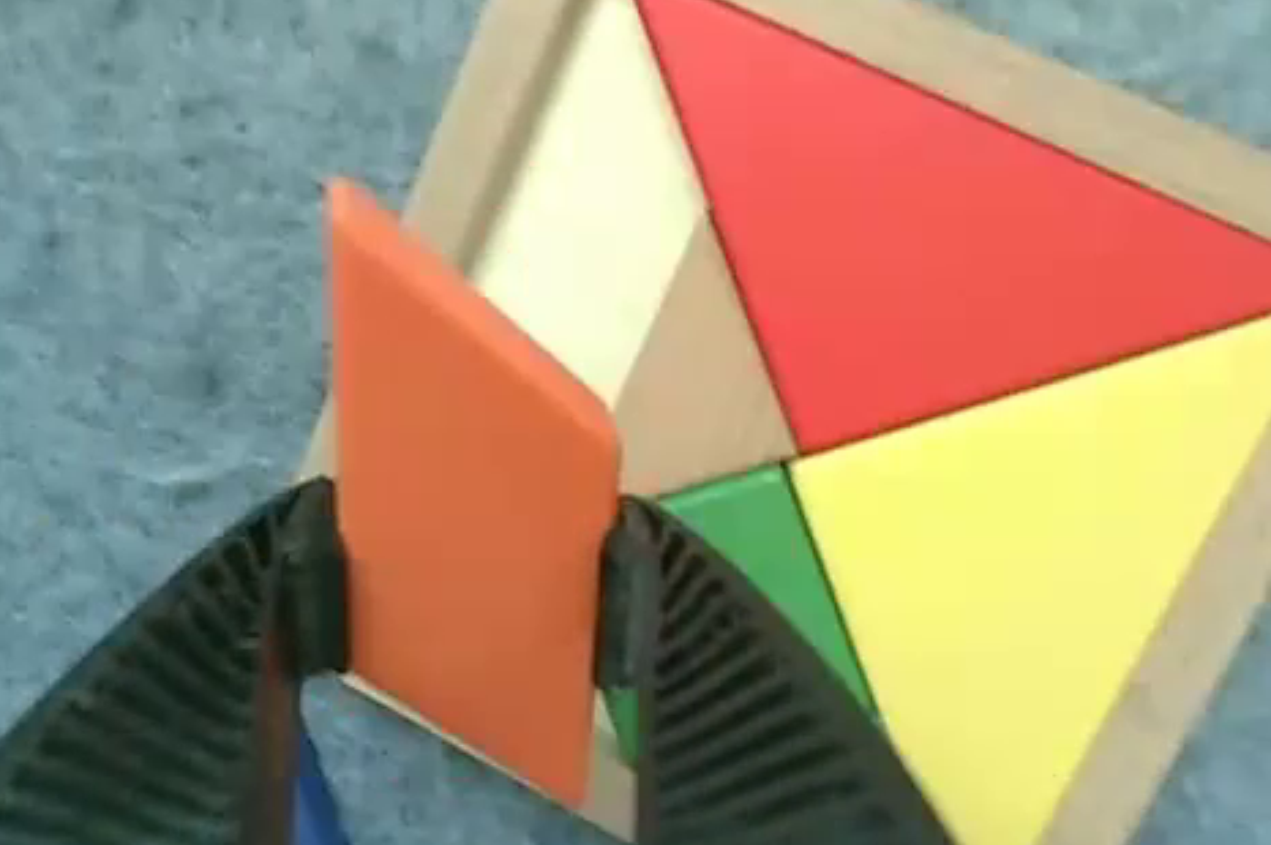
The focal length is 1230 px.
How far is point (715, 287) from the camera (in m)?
0.17
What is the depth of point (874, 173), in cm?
15.8
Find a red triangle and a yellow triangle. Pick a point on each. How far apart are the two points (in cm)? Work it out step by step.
Red triangle: pixel (936, 263), depth ≈ 15.7 cm
Yellow triangle: pixel (1010, 541), depth ≈ 15.7 cm
Gap in the image plane ≈ 3.7 cm
Depth gap = 15.7 − 15.7 = 0.0 cm
Straight-line distance = √(gap in the image plane² + depth gap²) = √(3.7² + 0.0²) = 3.7 cm
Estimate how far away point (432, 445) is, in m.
0.11
